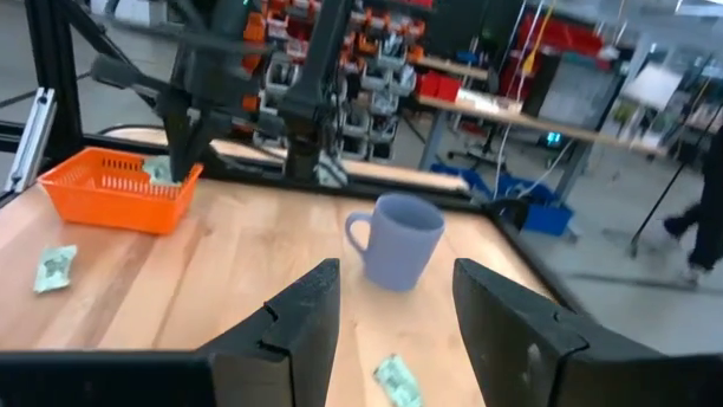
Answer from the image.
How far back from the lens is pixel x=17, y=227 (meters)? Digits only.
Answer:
0.4
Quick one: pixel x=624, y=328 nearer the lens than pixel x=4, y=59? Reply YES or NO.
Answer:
YES
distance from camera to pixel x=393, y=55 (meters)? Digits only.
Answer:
2.1
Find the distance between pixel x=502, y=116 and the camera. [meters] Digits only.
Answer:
2.3
